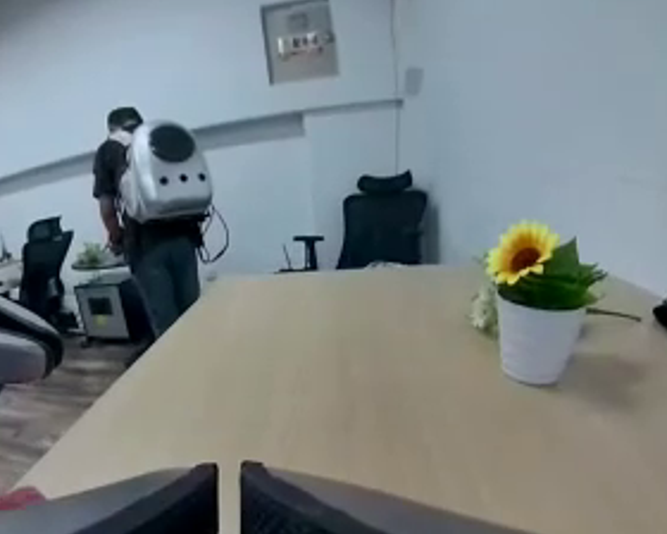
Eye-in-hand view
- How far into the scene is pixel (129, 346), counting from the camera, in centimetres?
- Approx. 209.8 cm.
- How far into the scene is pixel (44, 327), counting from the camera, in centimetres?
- Approx. 18.0 cm.
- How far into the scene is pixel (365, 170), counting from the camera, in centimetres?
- Approx. 235.8 cm.
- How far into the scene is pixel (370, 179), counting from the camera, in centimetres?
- Approx. 228.5 cm.
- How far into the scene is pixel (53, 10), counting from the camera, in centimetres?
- Approx. 186.2 cm.
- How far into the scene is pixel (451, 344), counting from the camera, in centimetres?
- Approx. 53.1 cm.
